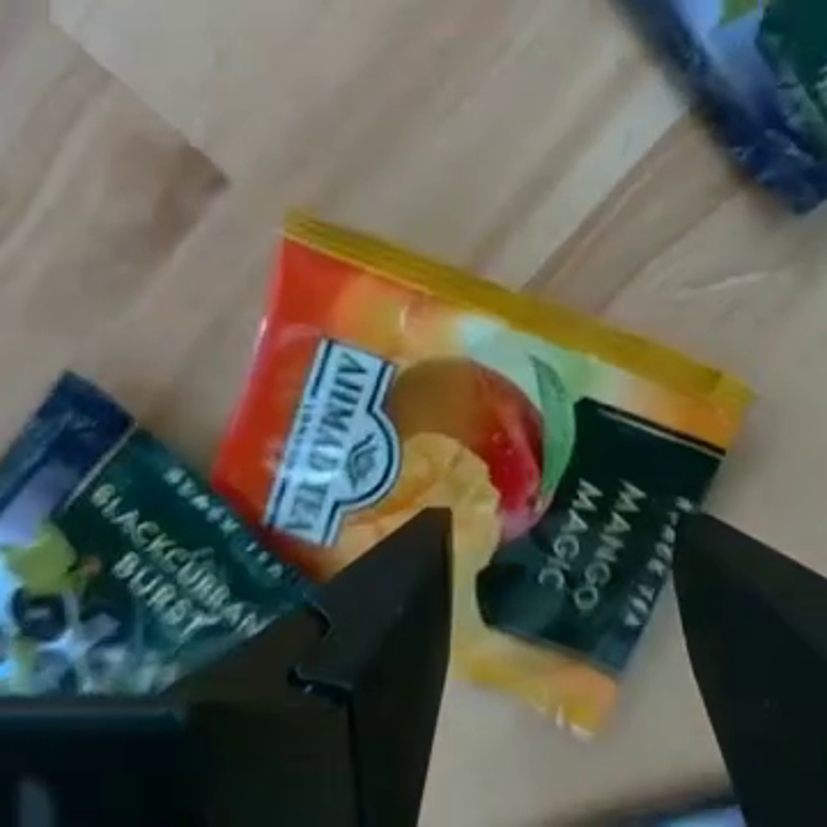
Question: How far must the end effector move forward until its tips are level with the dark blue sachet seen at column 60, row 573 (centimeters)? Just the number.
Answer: 0.6

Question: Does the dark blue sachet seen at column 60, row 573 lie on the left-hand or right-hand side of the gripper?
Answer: left

